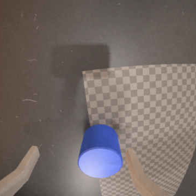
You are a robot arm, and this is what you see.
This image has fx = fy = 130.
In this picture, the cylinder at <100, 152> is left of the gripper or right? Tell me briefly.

The cylinder at <100, 152> lies to the gripper's right.

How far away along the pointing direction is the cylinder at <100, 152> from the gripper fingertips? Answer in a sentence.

In the gripper's forward direction, the gap from the tips to the cylinder at <100, 152> measures 0.021 metres.

